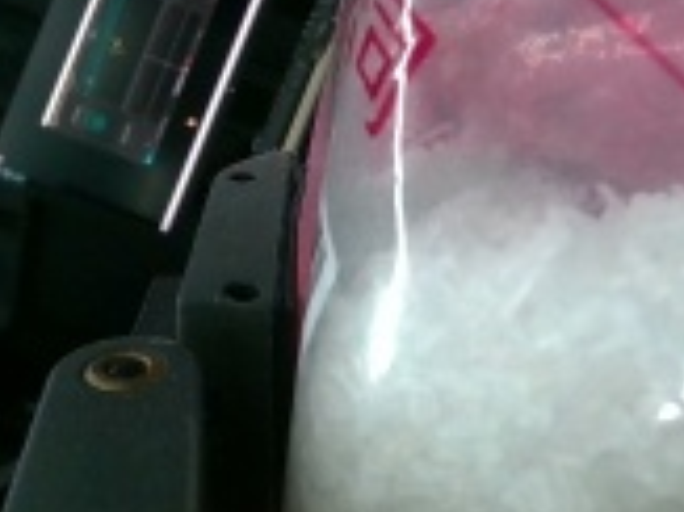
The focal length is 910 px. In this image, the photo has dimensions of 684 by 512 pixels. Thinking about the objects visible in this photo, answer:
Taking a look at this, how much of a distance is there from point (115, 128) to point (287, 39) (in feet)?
1.38

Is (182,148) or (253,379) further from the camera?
(182,148)

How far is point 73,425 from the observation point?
2.87 inches

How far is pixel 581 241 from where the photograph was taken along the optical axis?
7.1 cm

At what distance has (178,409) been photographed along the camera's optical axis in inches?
2.97

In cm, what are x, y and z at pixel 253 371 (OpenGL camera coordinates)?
(-0.8, -1.1, -8.8)

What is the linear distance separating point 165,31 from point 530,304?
1985mm

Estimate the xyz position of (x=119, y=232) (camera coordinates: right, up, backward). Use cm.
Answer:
(-49.0, 5.2, -201.5)

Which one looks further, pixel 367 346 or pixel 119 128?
pixel 119 128

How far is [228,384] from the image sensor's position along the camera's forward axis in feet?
0.29

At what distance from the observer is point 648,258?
0.07m

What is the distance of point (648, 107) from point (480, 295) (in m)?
0.02

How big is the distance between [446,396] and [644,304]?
0.055 feet

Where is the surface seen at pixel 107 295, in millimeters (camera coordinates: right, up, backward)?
(-524, -88, -2040)

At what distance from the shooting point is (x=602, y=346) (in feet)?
0.22

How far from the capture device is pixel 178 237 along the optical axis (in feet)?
6.68

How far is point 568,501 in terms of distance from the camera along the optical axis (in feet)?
0.22

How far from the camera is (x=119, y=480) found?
0.220ft

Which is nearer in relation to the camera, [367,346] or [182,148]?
[367,346]

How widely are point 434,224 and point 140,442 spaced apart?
0.03 meters
